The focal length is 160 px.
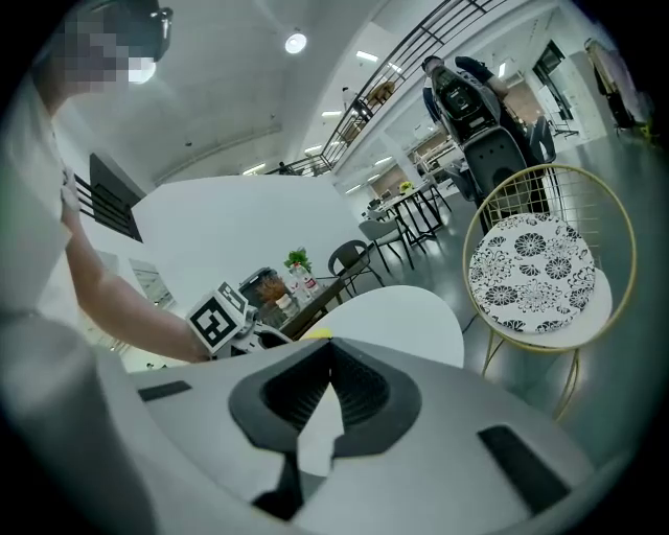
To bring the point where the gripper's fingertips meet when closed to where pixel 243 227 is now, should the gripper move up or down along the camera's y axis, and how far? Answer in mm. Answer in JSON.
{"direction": "up", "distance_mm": 705}

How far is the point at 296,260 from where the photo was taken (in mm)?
1192

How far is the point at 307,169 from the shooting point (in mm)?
5154

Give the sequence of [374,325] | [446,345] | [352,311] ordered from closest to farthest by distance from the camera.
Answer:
[446,345]
[374,325]
[352,311]

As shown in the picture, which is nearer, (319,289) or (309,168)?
(319,289)

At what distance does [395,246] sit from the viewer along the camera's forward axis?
2858 mm

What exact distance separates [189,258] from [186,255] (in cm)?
8.4

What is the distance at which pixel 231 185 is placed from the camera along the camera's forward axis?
255.9 centimetres

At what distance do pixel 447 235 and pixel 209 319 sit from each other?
8.226 feet

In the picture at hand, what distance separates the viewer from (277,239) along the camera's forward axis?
2.796m

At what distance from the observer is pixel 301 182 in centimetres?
320.8

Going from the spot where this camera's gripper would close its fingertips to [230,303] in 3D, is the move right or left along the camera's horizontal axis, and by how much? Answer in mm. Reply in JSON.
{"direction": "left", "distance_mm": 135}

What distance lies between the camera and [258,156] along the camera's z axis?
212.58 inches

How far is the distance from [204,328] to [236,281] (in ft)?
8.747

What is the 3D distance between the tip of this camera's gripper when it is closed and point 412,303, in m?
0.321

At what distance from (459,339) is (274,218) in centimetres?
310.1

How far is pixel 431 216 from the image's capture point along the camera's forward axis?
279.7 cm

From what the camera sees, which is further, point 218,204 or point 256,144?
point 256,144

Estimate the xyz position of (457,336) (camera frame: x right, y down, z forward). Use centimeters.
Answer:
(20.0, 11.8, 20.3)

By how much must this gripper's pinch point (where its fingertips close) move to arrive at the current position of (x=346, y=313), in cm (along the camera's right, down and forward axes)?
(5.1, 11.7, 41.1)

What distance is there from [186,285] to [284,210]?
222.5 centimetres

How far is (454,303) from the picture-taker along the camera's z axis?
1.027m

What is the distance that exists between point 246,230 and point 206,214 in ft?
2.656

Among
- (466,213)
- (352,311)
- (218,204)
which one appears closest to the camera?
(352,311)

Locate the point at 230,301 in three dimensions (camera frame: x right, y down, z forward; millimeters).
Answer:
(-146, 54, 198)

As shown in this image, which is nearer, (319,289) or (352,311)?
(352,311)

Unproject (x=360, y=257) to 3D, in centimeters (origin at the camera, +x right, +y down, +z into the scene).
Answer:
(35.0, -8.2, 206.2)
